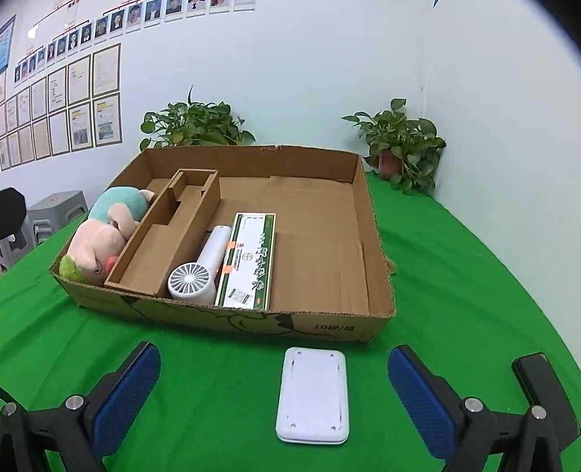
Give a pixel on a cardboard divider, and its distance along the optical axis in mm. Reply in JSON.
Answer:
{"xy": [165, 233], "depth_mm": 371}

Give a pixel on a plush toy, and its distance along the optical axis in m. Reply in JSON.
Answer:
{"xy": [107, 233], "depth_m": 0.313}

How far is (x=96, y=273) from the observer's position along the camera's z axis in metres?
0.29

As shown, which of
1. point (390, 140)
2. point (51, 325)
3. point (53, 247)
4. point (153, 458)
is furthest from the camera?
point (390, 140)

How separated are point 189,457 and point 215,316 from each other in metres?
0.15

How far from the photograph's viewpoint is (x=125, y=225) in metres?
0.34

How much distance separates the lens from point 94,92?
1302 millimetres

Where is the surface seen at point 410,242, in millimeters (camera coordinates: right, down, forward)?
(293, 10, 626)

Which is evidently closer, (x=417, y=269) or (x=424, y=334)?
(x=424, y=334)

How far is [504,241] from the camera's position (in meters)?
0.67

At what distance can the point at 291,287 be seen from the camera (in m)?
0.35

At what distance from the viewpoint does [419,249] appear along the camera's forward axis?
598mm

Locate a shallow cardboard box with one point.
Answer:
[377,241]

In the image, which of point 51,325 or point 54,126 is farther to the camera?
point 54,126

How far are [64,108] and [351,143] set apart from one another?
6.601ft

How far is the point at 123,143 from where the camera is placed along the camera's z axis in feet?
4.74

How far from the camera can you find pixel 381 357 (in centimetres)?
29.8

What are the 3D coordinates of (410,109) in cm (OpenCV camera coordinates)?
(67.4, -72.2, 131.8)

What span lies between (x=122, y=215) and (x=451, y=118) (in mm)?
1320

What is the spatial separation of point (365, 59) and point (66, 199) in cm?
199.3

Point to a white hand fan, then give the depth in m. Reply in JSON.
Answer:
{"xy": [200, 268], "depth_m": 0.314}
